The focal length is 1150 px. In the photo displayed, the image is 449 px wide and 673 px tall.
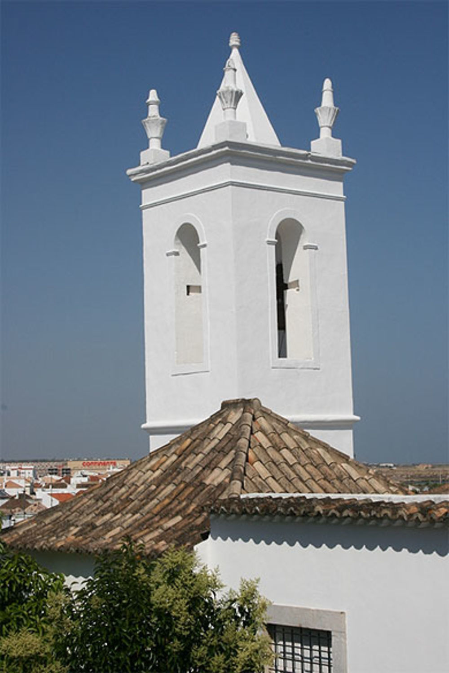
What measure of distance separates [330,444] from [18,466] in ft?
197

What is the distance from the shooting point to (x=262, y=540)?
9.90m

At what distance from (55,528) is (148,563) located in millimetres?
2805

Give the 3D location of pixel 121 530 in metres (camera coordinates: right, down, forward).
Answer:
(-0.99, 1.85, 11.02)

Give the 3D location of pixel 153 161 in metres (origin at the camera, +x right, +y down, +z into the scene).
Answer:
(-0.95, -2.35, 15.47)

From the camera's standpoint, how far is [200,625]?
8.52 m

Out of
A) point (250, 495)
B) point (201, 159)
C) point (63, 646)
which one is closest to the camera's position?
point (63, 646)

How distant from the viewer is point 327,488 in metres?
11.4

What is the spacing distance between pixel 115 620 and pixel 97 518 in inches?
132

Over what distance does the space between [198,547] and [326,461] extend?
2.20 meters

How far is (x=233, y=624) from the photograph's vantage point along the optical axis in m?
8.57

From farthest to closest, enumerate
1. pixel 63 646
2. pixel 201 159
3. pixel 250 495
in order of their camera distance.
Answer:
pixel 201 159 → pixel 250 495 → pixel 63 646

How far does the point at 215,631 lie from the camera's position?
853 centimetres

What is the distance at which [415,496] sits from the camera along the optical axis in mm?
10133

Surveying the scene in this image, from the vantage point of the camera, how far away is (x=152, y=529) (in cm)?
1065

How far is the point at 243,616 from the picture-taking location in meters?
8.74

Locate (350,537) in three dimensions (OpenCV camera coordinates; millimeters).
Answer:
(1011, 1608, 9211)

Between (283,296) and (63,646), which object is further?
(283,296)

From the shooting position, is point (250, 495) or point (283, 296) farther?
point (283, 296)

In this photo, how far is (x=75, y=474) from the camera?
221 ft

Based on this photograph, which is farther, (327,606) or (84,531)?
(84,531)

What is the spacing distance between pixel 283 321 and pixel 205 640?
718 cm

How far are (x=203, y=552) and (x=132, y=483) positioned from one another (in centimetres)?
211
